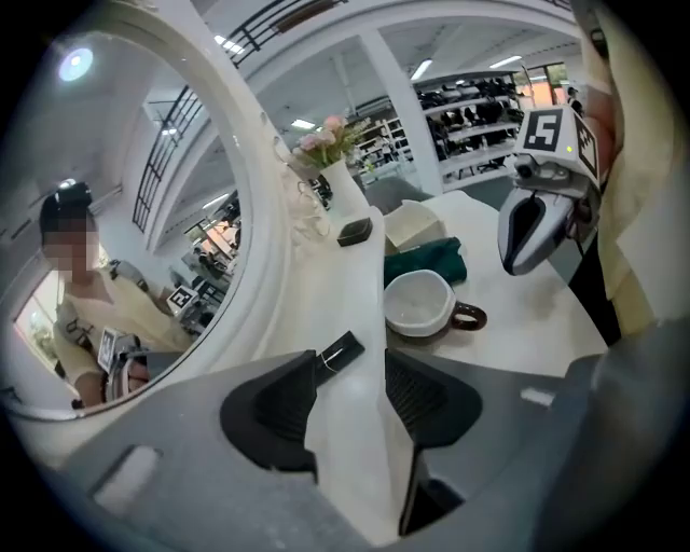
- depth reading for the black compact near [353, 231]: 323 millimeters
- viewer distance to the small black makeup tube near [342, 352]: 147 millimeters
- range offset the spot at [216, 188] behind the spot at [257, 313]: 2553 millimeters
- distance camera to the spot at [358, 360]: 148 millimeters
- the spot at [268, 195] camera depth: 214 millimeters
